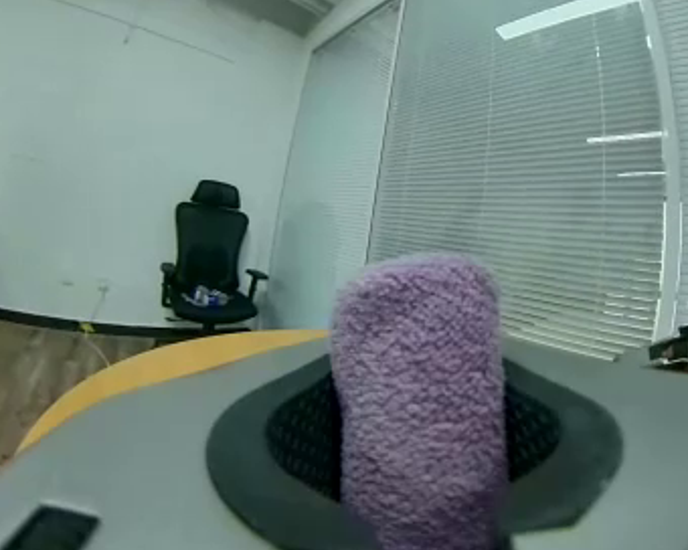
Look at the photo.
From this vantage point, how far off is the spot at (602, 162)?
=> Approximately 58.9 cm
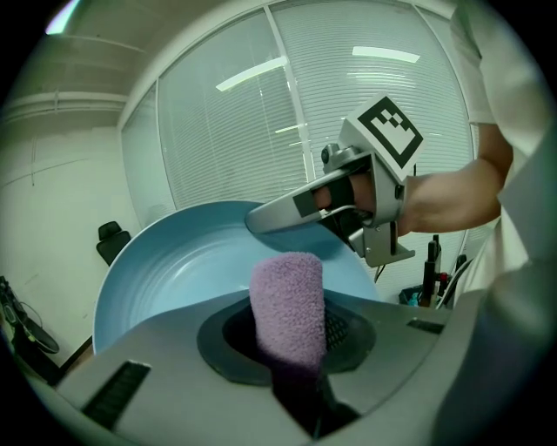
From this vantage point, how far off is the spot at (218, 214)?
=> Approximately 13.2 cm
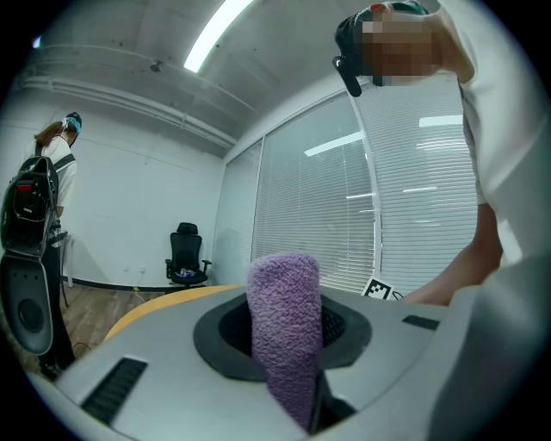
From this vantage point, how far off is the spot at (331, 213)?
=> Approximately 85.2 cm
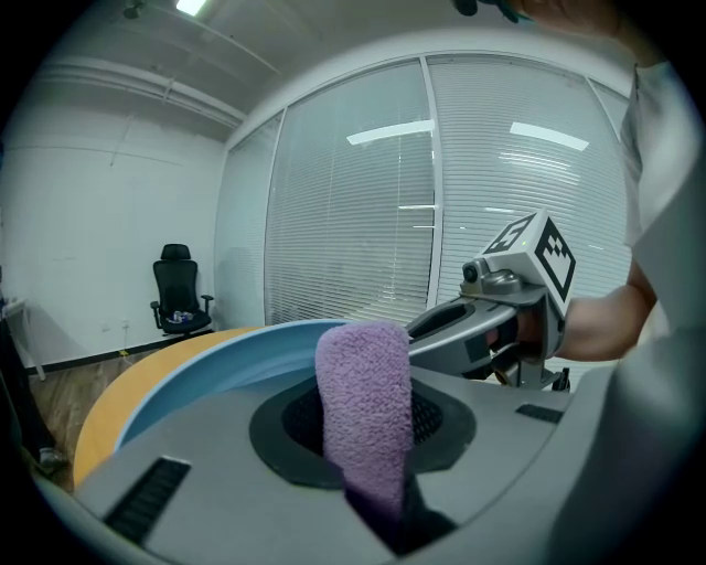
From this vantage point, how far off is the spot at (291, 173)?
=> Approximately 98.0 cm
